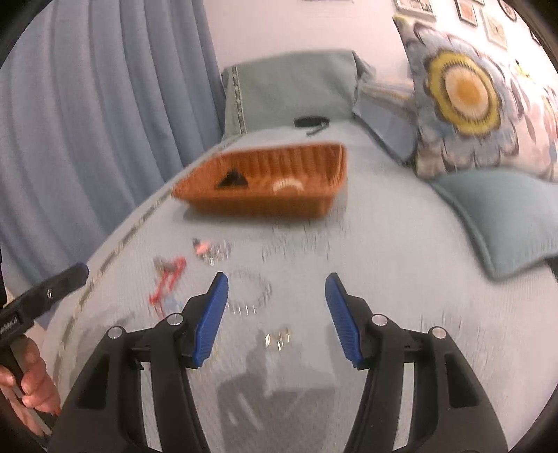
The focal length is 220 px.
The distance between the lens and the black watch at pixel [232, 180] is 14.5 inches.
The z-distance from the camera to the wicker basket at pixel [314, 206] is 11.1 inches.
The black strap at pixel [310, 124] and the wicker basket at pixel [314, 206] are 33.6 inches apart.
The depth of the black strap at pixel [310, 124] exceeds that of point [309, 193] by 28.5 inches.
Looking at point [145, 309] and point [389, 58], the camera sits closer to point [145, 309].
